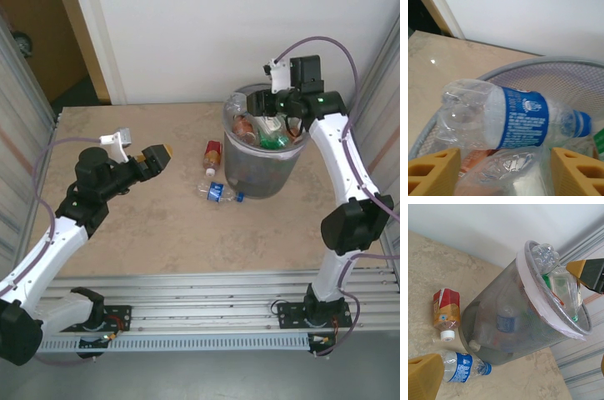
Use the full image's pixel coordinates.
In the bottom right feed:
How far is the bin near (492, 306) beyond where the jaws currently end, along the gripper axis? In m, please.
0.257 meters
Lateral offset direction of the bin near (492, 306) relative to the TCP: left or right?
left
